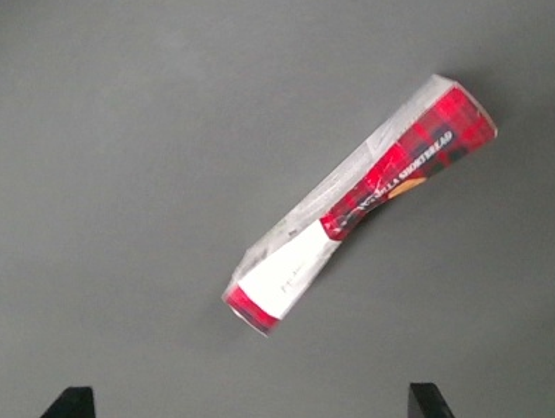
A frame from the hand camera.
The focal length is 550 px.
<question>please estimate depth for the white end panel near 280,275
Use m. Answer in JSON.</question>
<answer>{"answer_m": 0.358}</answer>
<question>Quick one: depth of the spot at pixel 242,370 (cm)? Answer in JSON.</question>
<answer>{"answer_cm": 50.8}</answer>
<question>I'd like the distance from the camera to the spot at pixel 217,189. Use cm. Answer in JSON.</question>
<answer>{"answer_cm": 45.6}</answer>
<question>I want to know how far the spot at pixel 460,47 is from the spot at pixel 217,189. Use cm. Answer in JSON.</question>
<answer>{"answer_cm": 21.9}</answer>
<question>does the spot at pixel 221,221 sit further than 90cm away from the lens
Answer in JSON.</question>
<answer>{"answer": false}</answer>
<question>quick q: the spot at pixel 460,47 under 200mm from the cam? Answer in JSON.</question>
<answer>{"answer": false}</answer>
